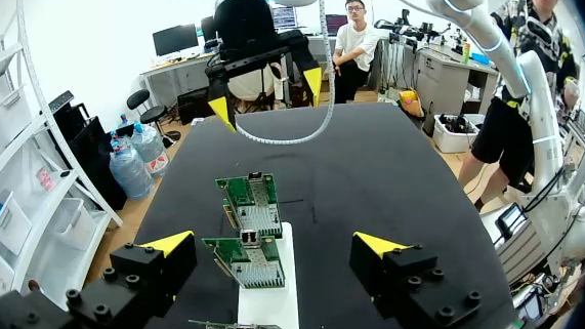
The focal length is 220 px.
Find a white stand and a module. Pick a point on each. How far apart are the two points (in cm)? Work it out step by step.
White stand: at (263, 305), depth: about 24.0 cm
Module: at (249, 197), depth: about 24.8 cm
Difference across the image: about 15.5 cm
Depth difference = 24.8 - 24.0 = 0.8 cm
Distance = sqrt(difference across the image^2 + depth difference^2) = sqrt(15.5^2 + 0.8^2) = 15.5 cm
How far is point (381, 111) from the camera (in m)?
0.602
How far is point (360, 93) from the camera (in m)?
2.473
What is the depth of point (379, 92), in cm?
203.9
